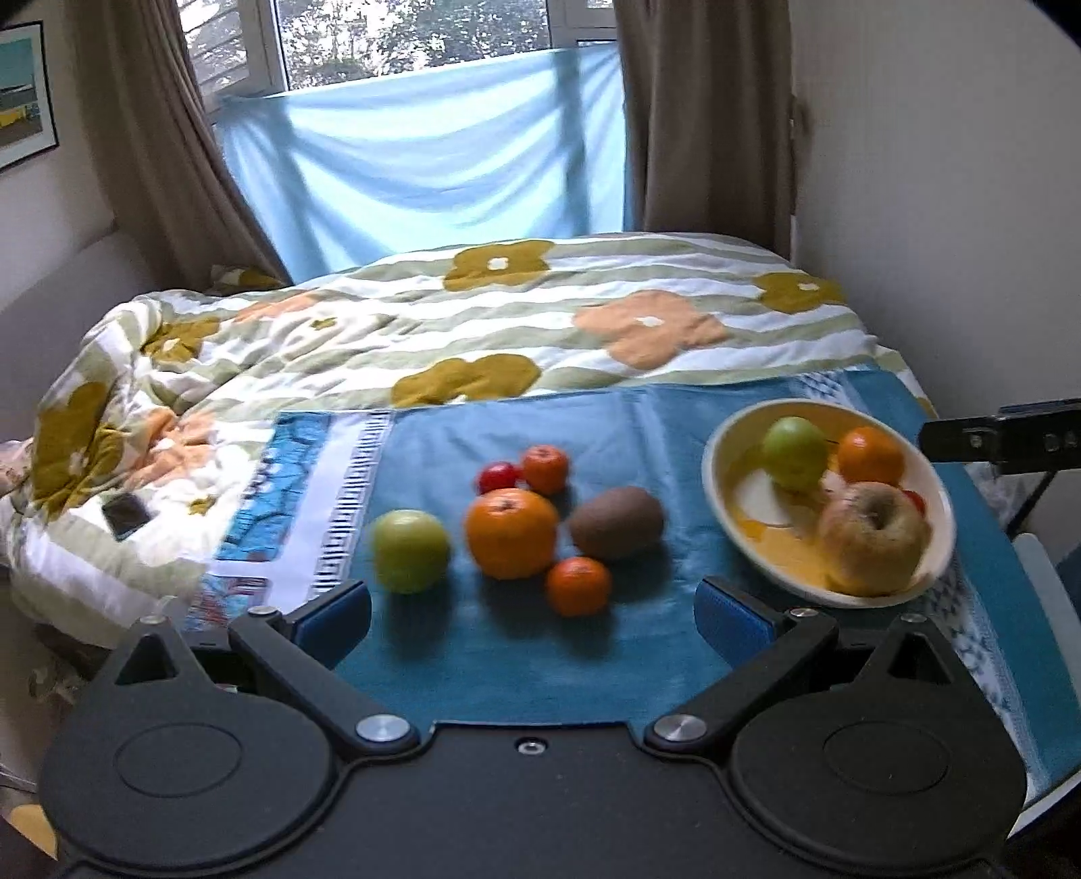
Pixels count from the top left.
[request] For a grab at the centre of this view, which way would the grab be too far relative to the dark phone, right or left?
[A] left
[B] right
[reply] B
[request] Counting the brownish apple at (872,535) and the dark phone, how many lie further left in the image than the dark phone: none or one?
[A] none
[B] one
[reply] A
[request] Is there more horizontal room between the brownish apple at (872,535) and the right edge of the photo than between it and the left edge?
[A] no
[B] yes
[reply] A
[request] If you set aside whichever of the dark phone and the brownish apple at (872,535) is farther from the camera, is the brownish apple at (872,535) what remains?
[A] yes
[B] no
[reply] A
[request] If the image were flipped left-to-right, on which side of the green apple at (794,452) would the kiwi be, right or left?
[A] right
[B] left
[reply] A
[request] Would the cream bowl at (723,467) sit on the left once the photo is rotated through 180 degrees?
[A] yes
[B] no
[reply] A
